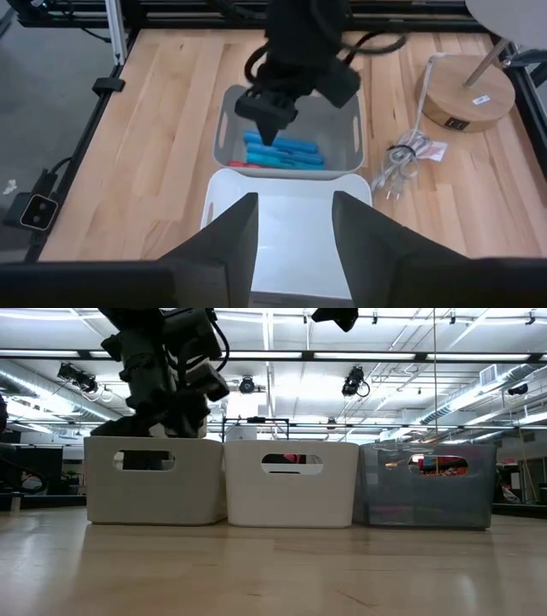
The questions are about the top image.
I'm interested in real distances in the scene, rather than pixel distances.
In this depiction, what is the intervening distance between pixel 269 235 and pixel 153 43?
0.47m

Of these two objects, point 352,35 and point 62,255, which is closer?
point 62,255

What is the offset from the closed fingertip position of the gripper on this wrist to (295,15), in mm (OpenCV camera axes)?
(8, -124, 97)

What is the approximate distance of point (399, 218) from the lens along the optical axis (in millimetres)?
388

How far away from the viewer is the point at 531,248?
36.2 cm

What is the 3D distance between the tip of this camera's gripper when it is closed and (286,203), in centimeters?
29.7

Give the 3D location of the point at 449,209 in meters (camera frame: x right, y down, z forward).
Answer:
(0.253, 0.076, 0.391)

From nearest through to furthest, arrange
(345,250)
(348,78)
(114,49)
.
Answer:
(345,250)
(348,78)
(114,49)

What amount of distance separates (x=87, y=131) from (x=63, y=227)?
16.8 centimetres

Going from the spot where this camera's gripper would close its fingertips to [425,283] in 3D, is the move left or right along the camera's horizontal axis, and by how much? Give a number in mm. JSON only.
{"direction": "right", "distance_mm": 20}

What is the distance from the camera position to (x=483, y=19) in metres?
0.32

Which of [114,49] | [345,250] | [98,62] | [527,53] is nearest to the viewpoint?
[345,250]

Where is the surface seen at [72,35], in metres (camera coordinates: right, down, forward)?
(-1.394, -0.836, 1.921)

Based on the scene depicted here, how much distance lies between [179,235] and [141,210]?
7.5cm

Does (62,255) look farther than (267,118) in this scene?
Yes

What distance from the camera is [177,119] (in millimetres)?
490

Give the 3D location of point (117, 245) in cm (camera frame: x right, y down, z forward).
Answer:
(-21.9, 12.9, 39.3)

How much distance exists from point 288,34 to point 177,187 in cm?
30.3

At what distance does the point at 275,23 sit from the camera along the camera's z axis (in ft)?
0.70

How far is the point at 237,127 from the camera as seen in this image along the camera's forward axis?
0.46 metres

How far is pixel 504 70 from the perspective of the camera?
491 mm

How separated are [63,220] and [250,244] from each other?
463 millimetres

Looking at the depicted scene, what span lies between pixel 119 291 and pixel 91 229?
17.90 inches

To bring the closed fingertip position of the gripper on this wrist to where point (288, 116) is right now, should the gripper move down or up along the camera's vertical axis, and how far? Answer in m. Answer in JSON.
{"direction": "up", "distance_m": 0.057}

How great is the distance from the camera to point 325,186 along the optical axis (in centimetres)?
36.7

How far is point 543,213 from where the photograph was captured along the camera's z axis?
0.38 metres

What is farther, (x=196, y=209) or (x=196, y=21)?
(x=196, y=21)
